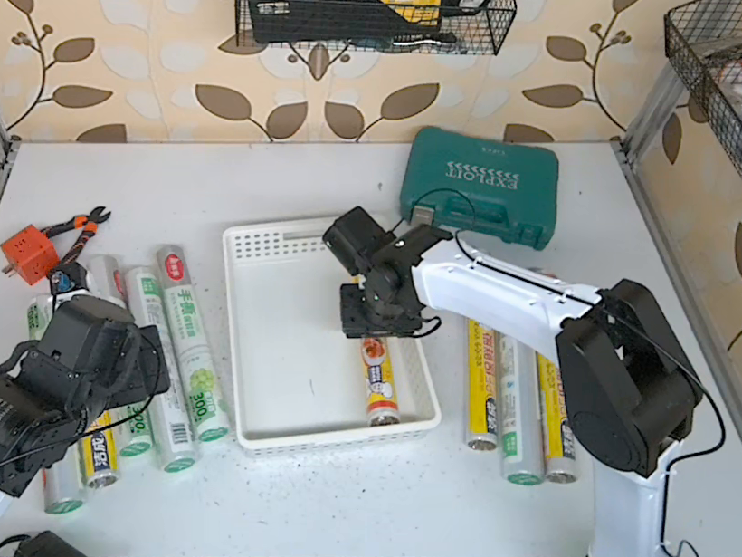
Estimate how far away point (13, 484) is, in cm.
46.3
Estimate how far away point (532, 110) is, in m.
1.196
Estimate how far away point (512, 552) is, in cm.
80.6
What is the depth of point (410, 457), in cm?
87.1
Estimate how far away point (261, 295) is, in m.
1.020
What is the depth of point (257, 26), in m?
0.873
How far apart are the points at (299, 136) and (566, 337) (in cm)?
80.3
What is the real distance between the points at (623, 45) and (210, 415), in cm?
87.8
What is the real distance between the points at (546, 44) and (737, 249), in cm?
42.6
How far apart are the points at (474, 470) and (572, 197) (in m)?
0.529
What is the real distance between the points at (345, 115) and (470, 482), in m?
0.643
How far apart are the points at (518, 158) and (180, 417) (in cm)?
70.8
